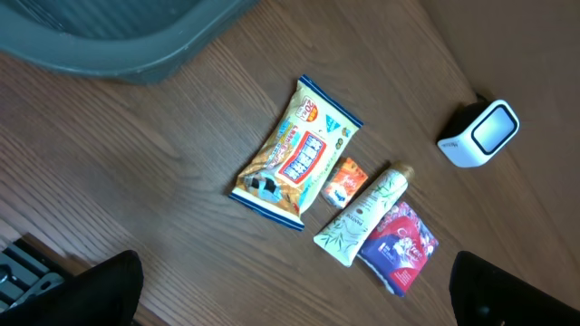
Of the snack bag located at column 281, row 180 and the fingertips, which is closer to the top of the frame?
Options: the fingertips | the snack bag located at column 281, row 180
the snack bag located at column 281, row 180

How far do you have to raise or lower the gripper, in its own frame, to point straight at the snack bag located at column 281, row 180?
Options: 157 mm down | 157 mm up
157 mm down

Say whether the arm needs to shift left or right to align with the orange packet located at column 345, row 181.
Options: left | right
right

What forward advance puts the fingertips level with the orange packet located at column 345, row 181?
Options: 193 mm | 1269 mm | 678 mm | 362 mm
362 mm

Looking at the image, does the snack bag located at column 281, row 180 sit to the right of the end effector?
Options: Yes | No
No

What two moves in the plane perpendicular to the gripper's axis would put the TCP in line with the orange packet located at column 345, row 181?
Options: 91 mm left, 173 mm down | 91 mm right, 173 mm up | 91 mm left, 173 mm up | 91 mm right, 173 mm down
91 mm right, 173 mm down

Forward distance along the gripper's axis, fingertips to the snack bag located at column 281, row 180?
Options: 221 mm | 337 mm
337 mm

